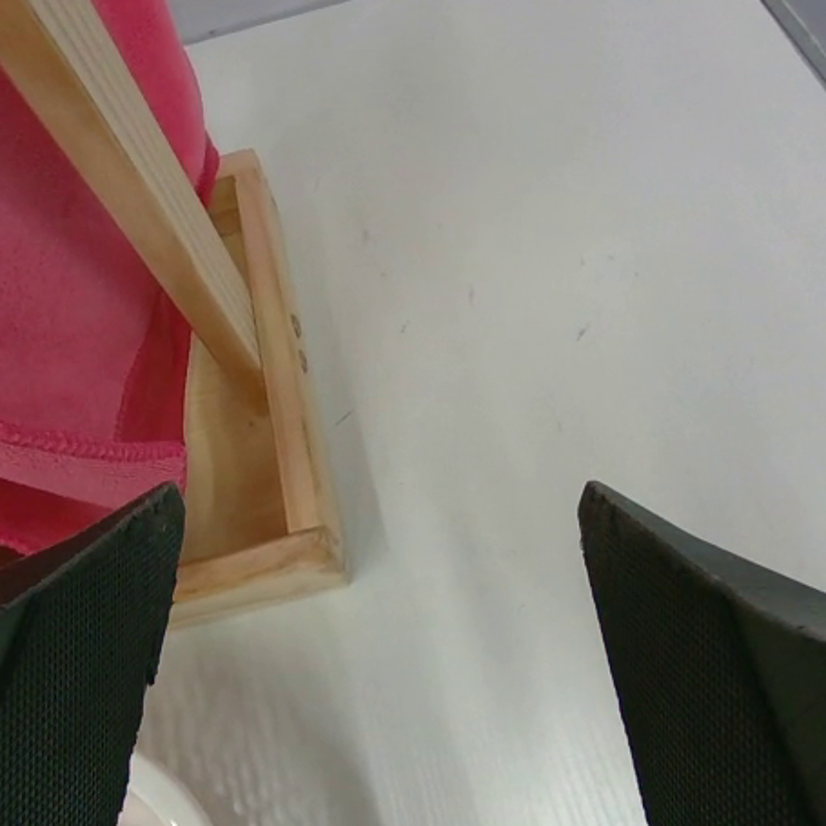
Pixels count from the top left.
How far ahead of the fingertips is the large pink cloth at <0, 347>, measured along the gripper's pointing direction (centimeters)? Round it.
6cm
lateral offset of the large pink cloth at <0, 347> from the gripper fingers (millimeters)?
107mm to the left
